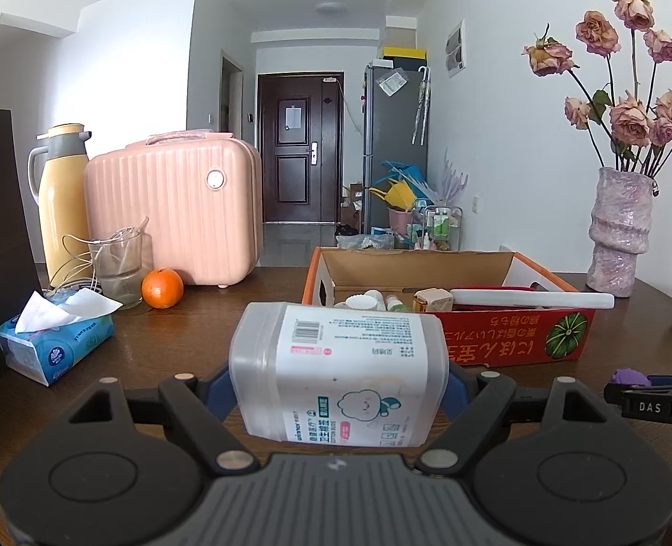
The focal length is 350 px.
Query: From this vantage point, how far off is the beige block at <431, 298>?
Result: 42.1 cm from the camera.
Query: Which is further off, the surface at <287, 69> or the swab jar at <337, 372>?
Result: The surface at <287, 69> is deeper.
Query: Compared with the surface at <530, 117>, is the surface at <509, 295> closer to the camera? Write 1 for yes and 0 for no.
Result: 1
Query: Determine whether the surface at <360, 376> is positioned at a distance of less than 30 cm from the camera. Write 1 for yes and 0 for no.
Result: 1
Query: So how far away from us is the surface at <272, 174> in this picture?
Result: 468.3 cm.
